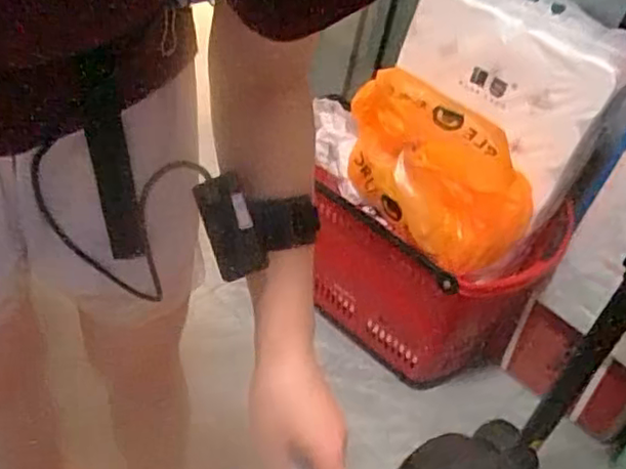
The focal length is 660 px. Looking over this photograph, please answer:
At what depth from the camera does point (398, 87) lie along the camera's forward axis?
1025mm

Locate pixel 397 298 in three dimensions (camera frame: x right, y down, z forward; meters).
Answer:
(0.150, 0.115, 1.191)

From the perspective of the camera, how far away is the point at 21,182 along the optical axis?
532mm

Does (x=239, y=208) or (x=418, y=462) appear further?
(x=418, y=462)

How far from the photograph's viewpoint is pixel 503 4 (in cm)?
106.7

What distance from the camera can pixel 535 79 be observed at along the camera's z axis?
1.05 meters

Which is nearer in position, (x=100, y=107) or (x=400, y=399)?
(x=100, y=107)

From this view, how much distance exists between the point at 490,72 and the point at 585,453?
0.76 m

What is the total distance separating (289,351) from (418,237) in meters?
0.63

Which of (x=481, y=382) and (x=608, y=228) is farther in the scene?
(x=481, y=382)

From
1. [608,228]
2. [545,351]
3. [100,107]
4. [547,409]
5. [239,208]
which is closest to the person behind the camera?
[239,208]

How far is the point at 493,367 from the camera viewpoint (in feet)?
4.67

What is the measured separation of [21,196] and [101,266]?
111 mm

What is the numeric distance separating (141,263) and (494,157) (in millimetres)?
586

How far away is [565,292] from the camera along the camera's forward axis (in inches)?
46.78

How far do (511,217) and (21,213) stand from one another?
0.69 meters

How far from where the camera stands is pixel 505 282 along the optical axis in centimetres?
118.4

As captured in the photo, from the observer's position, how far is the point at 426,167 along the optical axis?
3.367 ft

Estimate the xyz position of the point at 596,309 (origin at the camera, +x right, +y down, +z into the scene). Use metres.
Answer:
(0.472, 0.125, 1.120)

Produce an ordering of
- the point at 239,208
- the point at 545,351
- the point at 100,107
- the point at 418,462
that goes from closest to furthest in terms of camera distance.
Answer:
the point at 239,208, the point at 100,107, the point at 418,462, the point at 545,351

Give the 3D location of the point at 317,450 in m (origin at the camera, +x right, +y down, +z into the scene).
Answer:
(0.003, 0.154, 0.473)

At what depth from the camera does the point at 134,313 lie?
67.2 cm

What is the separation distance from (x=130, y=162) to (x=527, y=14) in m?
0.75
